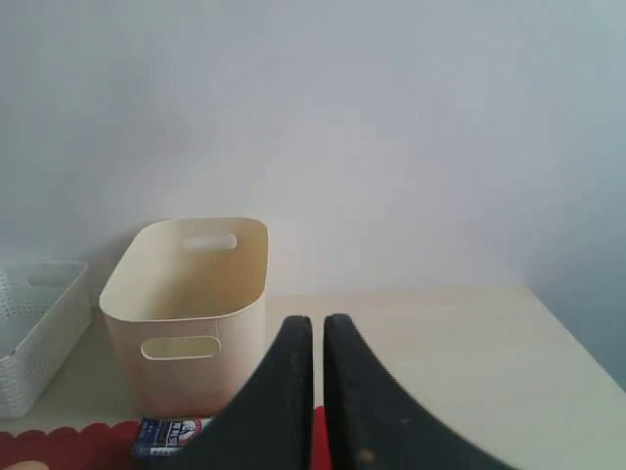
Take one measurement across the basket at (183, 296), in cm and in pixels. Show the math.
Actual span ≈ 16.1 cm
Edges: (105, 317), (264, 317)
Apparent span = 264 - 105 = 159 px
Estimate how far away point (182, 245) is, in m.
0.709
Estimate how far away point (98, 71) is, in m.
0.611
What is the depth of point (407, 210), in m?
0.715
